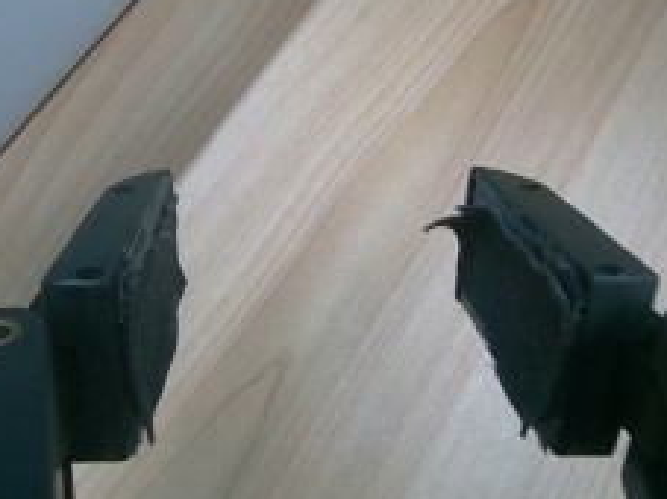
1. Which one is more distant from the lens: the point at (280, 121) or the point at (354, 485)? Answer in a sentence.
The point at (280, 121) is deeper.
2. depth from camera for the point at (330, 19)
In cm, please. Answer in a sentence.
The depth is 19.5cm.
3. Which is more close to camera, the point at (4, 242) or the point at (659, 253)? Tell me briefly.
the point at (4, 242)
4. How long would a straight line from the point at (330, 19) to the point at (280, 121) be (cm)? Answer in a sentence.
That's roughly 3.9cm.
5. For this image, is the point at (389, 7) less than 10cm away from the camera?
no
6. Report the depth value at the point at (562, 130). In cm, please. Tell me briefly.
19.4cm.
